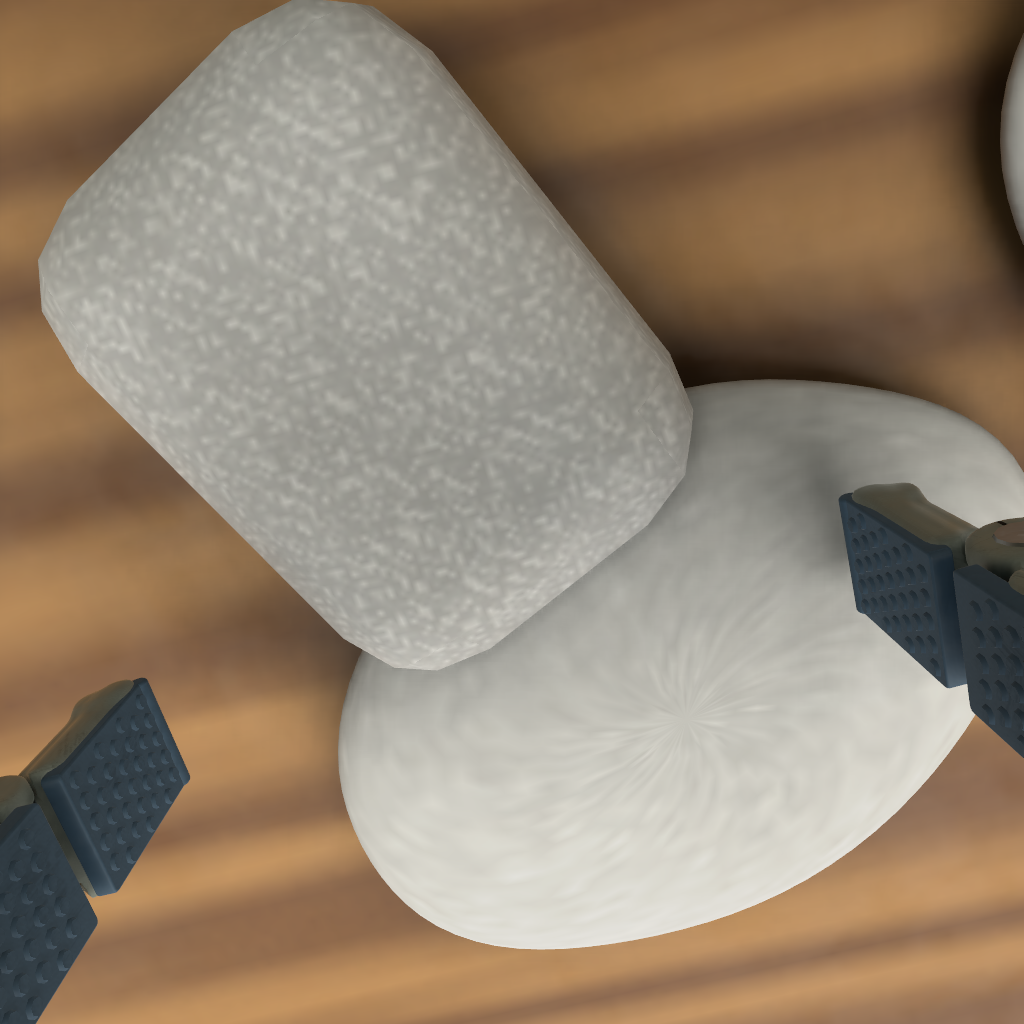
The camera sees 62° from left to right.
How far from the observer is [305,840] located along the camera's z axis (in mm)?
232

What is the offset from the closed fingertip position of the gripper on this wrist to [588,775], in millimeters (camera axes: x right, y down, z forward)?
(19, 32, 19)

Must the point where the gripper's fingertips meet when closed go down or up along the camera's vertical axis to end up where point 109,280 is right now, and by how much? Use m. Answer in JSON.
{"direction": "up", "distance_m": 0.064}

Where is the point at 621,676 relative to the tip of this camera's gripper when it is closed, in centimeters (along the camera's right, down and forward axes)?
(2.6, 0.9, 1.2)

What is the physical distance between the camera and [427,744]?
0.19 metres

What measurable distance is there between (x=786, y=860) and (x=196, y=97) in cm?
20.1

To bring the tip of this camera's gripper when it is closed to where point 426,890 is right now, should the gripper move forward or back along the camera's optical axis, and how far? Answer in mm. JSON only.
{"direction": "forward", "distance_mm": 38}

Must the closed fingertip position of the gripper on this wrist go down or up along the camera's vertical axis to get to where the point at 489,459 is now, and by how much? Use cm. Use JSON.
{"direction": "up", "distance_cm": 3.5}

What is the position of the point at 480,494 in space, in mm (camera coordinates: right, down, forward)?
(-6, -3, 153)

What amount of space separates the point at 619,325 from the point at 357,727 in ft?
0.35

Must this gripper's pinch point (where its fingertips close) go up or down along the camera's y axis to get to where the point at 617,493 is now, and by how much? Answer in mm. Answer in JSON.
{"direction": "up", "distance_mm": 29}

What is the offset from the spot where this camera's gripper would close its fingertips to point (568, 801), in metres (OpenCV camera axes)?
(0.015, 0.039, 0.022)

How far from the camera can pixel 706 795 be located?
190mm

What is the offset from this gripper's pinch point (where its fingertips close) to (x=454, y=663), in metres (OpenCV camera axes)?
(-0.010, 0.007, 0.016)

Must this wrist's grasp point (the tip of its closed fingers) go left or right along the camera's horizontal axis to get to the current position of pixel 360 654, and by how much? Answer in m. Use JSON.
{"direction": "left", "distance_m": 0.033}

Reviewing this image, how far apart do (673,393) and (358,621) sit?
7.4 centimetres

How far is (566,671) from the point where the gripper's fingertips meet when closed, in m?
0.02

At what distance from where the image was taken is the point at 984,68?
17.9 cm

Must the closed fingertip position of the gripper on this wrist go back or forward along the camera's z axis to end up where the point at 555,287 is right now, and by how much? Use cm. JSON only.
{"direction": "back", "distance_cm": 2.0}

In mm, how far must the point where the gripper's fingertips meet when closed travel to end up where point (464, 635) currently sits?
8
